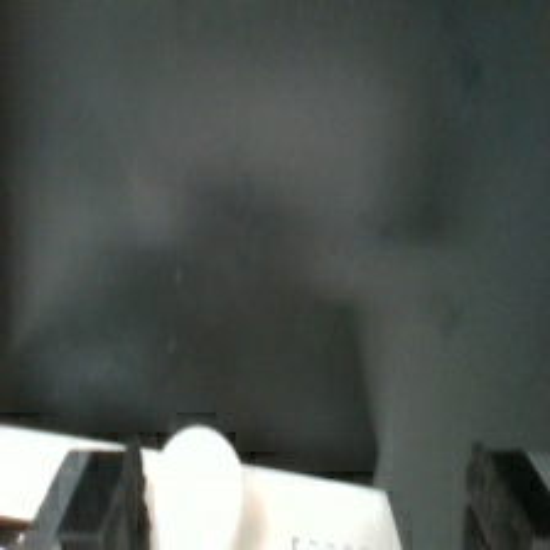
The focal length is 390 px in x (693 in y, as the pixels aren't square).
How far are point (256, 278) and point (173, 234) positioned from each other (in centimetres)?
2.2

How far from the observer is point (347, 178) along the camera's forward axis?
0.098 metres

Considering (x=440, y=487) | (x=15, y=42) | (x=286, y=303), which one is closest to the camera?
(x=15, y=42)

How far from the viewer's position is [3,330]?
9.9cm

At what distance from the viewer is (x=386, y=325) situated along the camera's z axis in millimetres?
110

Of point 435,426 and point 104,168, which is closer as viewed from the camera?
point 104,168

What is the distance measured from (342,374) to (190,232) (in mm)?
49

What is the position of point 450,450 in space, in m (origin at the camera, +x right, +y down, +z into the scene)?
(0.054, 0.032, 0.123)

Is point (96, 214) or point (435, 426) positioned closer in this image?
point (96, 214)

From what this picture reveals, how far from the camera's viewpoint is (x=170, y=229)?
3.80 inches

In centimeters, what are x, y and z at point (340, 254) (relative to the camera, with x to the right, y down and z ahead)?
(1.6, -0.2, 10.3)

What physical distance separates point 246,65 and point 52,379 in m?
0.069

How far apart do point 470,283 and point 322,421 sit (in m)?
0.047

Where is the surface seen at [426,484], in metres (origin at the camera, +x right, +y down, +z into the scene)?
(0.048, 0.039, 0.126)

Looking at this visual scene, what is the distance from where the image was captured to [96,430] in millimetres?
108

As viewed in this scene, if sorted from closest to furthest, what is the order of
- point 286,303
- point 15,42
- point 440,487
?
point 15,42 → point 286,303 → point 440,487

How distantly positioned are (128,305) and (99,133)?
0.083 ft

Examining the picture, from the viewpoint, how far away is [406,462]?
12.3 cm

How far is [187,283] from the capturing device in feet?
0.330

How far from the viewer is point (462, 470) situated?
0.413 feet

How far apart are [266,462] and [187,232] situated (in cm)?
4.7

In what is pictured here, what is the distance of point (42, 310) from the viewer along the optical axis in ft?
0.323

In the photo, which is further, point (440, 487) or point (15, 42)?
point (440, 487)
